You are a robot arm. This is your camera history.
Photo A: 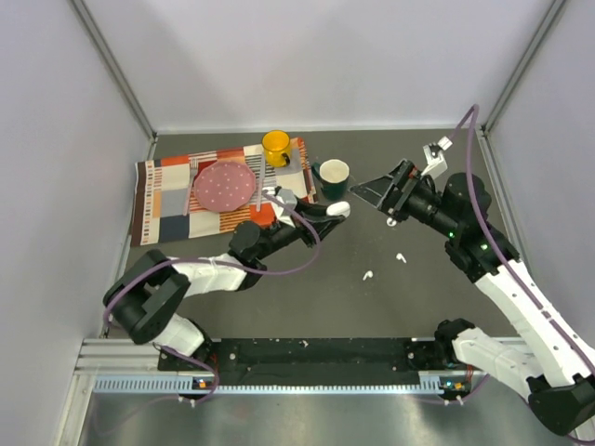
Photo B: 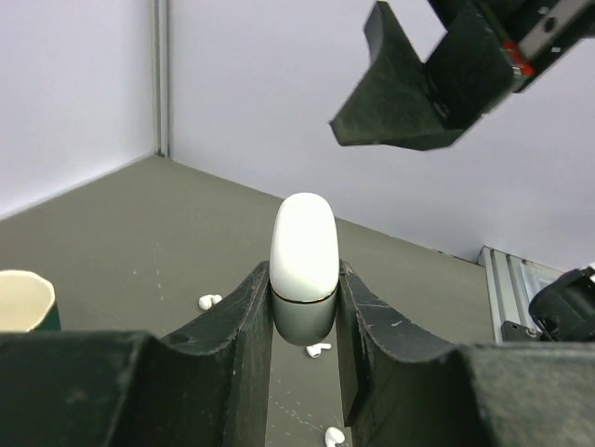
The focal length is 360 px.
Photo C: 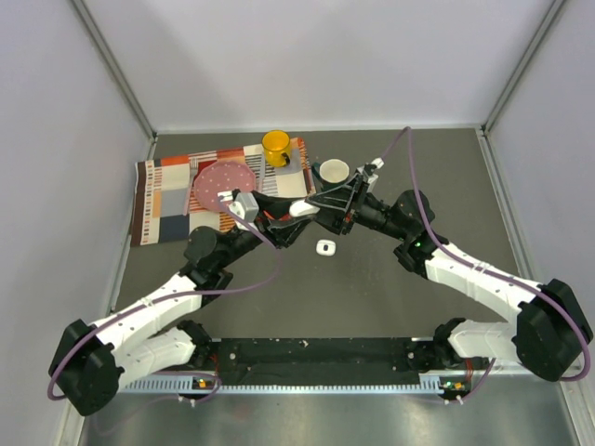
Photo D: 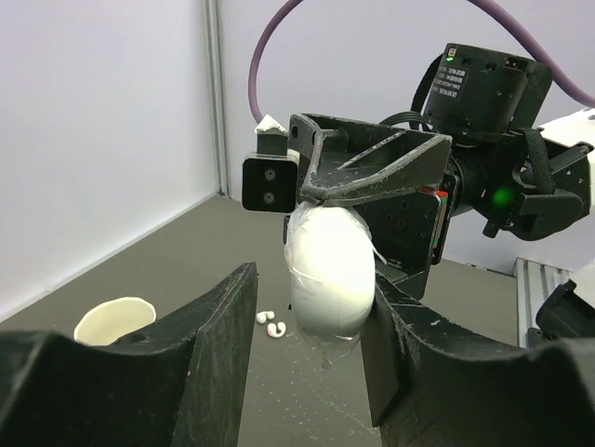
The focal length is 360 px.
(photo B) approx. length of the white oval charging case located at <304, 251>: 5 cm
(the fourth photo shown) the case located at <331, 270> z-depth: 10 cm
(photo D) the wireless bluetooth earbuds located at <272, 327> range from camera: 55 cm
